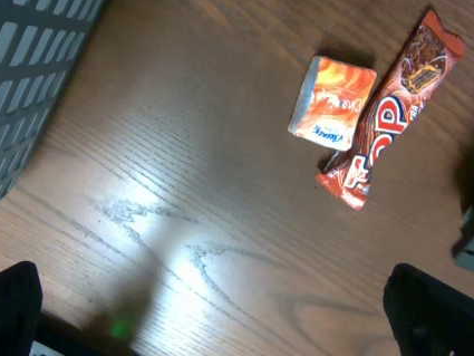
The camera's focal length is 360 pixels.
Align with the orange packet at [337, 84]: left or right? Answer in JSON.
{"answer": "right"}
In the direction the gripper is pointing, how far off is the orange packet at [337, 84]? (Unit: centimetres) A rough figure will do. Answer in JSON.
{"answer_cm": 23}
